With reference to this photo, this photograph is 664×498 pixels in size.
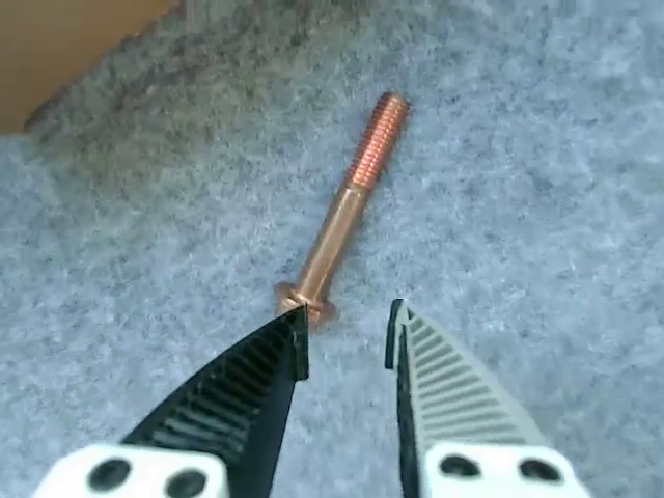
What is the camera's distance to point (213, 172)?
14.3 centimetres

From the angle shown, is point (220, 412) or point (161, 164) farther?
point (161, 164)

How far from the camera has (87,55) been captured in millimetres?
127

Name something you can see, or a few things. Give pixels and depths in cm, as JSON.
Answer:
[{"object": "copper bolt", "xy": [342, 213], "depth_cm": 13.6}]

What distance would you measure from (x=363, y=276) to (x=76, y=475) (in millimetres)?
96

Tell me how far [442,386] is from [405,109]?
0.257 ft

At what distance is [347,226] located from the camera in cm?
13.7

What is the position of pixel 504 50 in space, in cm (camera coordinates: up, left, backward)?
(5.5, -4.8, -13.1)

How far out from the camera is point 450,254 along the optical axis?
0.478 ft

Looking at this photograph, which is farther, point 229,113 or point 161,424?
point 229,113

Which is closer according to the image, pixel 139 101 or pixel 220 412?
pixel 220 412

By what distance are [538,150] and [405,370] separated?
0.08 m

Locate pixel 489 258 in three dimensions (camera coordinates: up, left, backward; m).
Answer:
(-0.003, -0.049, -0.145)

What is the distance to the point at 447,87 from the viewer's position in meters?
0.13

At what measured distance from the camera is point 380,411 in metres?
0.16

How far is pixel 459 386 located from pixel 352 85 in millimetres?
88

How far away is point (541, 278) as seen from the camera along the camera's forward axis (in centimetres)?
14.6

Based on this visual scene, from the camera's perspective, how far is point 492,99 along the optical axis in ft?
0.44
